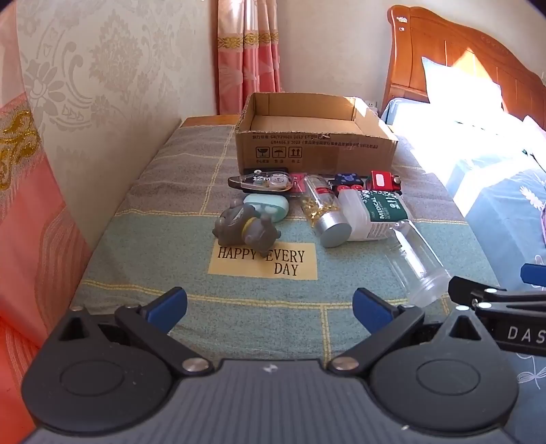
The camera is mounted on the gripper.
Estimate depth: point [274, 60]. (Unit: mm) 1027 mm
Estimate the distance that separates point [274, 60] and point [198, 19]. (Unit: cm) 53.5 cm
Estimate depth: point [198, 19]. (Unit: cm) 57.5 cm
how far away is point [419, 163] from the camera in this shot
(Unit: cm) 45.9 cm
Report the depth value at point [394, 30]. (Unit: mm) 983 mm
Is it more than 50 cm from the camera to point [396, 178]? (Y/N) N
